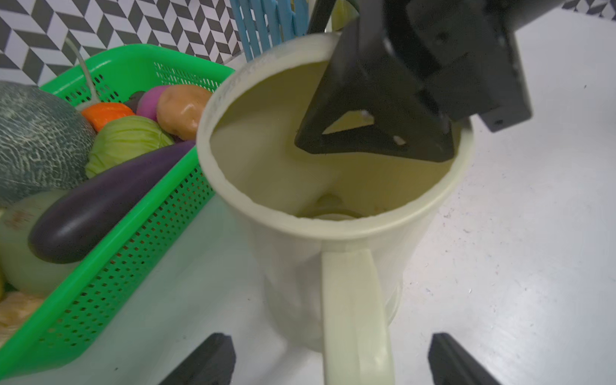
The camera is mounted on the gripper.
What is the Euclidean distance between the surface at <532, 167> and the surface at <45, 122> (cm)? 53 cm.
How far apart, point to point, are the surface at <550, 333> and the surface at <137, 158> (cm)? 41 cm.
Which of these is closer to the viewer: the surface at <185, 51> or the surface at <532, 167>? The surface at <532, 167>.
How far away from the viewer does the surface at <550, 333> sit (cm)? 23 cm.
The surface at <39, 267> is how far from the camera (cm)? 21 cm.
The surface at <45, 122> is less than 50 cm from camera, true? Yes.
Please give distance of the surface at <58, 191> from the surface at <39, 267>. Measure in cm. 7 cm.
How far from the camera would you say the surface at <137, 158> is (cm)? 24 cm.
